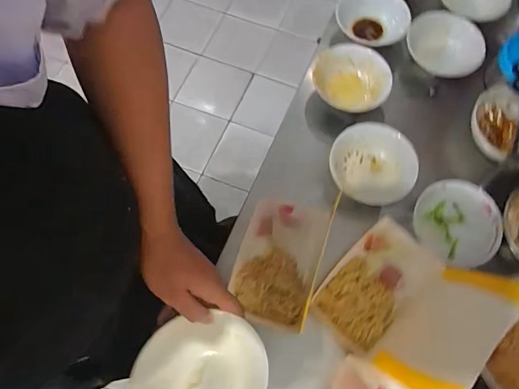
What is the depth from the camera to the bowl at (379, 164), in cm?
67.4
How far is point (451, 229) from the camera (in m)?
0.617
